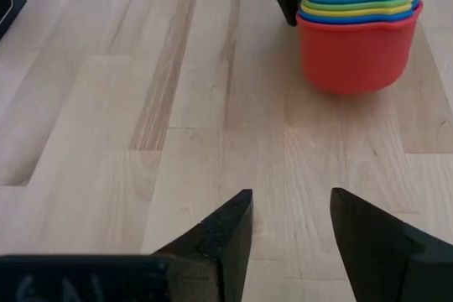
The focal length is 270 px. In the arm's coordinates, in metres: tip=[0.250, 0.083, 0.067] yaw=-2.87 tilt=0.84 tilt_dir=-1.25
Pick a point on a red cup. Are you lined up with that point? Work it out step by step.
Red cup: at (356, 50)
Going straight down, the gripper lands at: (288, 238)
Gap right in the picture ≈ 0.048 m
Gap up in the picture ≈ 0.112 m
Picture right, in the arm's axes = (cos(yaw), sin(yaw)) = (cos(-2.87), sin(-2.87)) = (-0.963, -0.268)
Picture up, in the arm's axes = (-sin(yaw), cos(yaw)) = (0.268, -0.963)
Move = gap right · picture right + gap up · picture up = 0.048 · (-0.963, -0.268) + 0.112 · (0.268, -0.963) = (-0.016, -0.121) m
Goal = tip + move = (0.250, 0.083) + (-0.016, -0.121) = (0.234, -0.038) m
Length of the move = √((-0.016)² + (-0.121)²) = 0.122 m
Lined up (within 0.02 m)? 0.122 ≥ 0.02, so no
